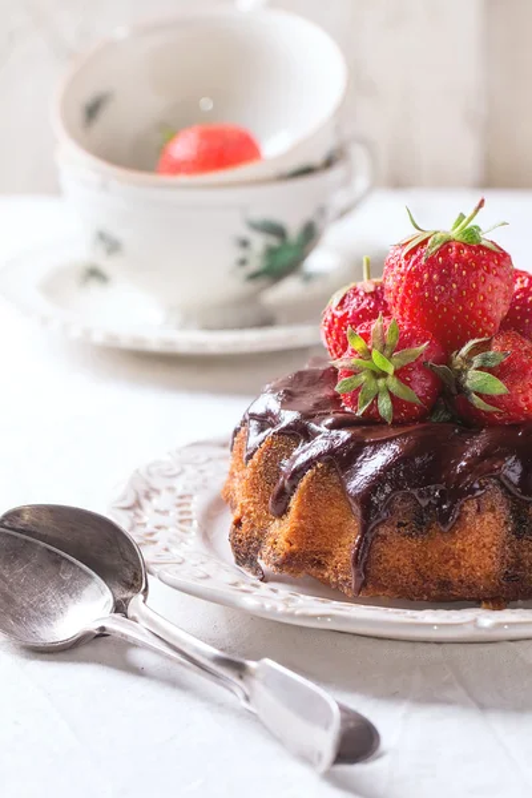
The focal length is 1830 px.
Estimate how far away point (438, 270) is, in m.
0.455
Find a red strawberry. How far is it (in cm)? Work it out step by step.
Pixel: (450, 282)
Opposite edges: (385, 264), (510, 299)
Span in pixels = √((510 - 385)² + (299 - 264)²) = 130 px
Physical span ≈ 3.2 cm
Distance from the camera = focal length × physical span / span in pixels = 1830 × 3.2 / 130 = 45.0 cm
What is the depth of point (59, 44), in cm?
94.0
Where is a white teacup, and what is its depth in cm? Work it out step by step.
Pixel: (212, 236)
Opposite edges: (87, 244), (358, 201)
Span in pixels = √((358 - 87)² + (244 - 201)²) = 274 px
Physical span ≈ 9.7 cm
Distance from the camera = focal length × physical span / span in pixels = 1830 × 9.7 / 274 = 64.8 cm
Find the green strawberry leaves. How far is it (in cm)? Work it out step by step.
Pixel: (452, 234)
Opposite edges: (400, 242), (506, 222)
Span in pixels = √((506 - 400)² + (242 - 222)²) = 108 px
Physical span ≈ 2.7 cm
Distance from the camera = focal length × physical span / span in pixels = 1830 × 2.7 / 108 = 45.8 cm
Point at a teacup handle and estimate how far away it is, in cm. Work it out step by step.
Pixel: (354, 178)
Opposite edges: (339, 218), (366, 142)
Span in pixels = √((366 - 339)² + (218 - 142)²) = 81 px
Physical span ≈ 3.0 cm
Distance from the camera = focal length × physical span / span in pixels = 1830 × 3.0 / 81 = 67.8 cm
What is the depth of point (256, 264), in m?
0.648
